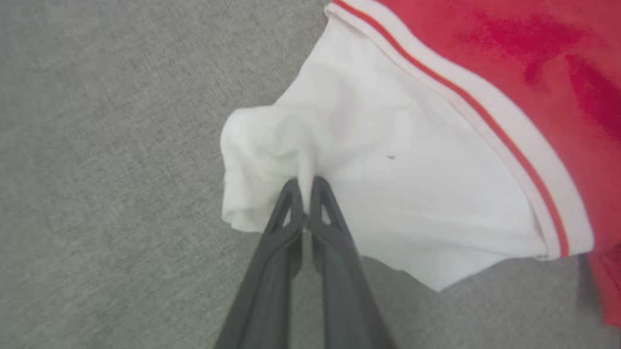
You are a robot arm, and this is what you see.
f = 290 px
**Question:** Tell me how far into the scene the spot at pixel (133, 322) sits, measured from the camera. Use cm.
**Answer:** 11.9 cm.

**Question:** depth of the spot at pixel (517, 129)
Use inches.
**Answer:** 4.4 in.

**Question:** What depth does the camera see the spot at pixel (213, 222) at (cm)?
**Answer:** 12.6 cm.

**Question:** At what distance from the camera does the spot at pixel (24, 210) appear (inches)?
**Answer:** 5.1 in.

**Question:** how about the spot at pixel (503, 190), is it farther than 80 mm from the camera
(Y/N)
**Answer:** Y.

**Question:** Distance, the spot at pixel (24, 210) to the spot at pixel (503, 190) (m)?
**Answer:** 0.205 m.

